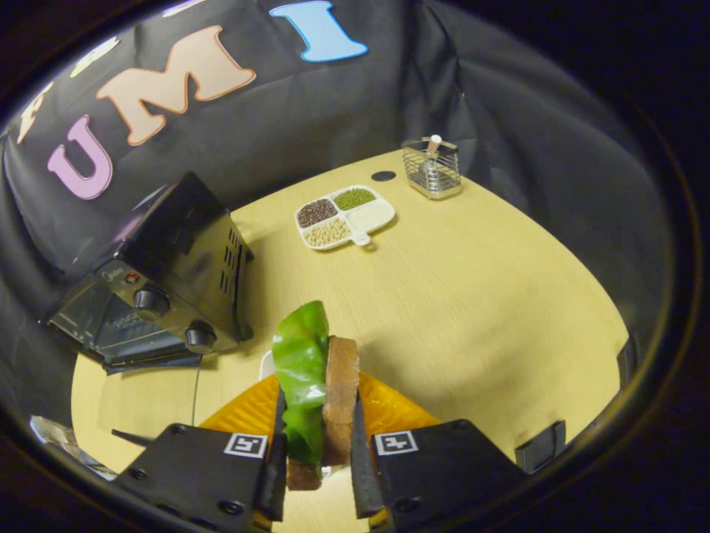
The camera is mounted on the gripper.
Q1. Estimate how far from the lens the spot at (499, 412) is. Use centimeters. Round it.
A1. 17

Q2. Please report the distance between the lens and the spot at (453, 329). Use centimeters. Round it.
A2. 24

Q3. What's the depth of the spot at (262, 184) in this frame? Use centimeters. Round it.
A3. 58

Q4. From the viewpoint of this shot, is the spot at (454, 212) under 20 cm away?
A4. Nope.

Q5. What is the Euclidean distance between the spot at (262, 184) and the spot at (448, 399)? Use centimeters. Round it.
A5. 65

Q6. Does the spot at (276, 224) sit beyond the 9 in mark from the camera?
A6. Yep.

